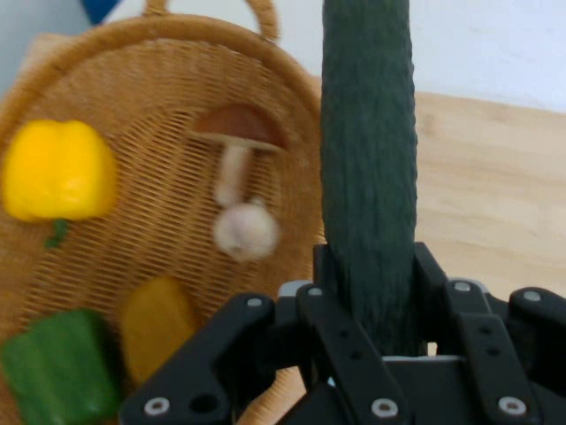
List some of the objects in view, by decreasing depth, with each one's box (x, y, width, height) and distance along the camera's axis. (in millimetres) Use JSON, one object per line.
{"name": "wicker basket", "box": [0, 0, 321, 342], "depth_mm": 471}
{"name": "brown mushroom", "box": [191, 104, 93, 103], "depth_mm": 404}
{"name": "garlic bulb", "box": [214, 201, 65, 61], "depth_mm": 397}
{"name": "yellow bell pepper", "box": [2, 120, 115, 101], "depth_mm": 385}
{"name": "green bell pepper", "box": [0, 309, 121, 116], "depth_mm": 348}

